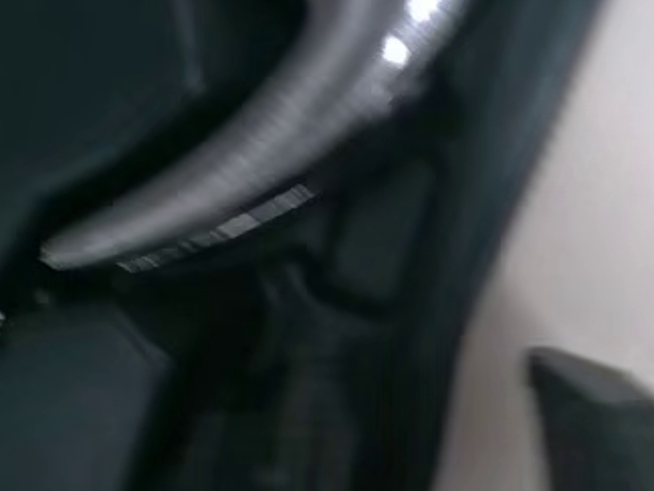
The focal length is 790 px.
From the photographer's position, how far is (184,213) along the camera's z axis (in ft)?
0.30

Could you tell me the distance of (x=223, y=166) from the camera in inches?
3.56

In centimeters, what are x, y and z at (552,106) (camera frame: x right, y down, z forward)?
(2.6, -1.6, 9.1)

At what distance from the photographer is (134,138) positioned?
89 mm

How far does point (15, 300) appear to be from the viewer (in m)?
0.10

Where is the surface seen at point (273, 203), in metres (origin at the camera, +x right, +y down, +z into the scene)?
(-0.006, -0.005, 0.095)

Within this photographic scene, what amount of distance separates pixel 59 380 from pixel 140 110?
3.3cm

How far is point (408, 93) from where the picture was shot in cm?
9.1

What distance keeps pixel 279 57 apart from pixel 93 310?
0.04 metres

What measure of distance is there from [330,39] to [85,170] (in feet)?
0.10

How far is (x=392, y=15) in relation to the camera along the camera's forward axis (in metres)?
0.09

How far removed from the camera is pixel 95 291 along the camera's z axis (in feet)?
0.31

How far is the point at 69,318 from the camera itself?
0.09m

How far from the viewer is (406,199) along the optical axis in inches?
3.79

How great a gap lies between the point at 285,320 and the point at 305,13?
0.119ft

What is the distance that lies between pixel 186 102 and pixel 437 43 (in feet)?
0.09

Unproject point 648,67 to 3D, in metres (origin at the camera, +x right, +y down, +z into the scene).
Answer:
(0.045, -0.025, 0.111)

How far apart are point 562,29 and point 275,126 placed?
0.110 ft
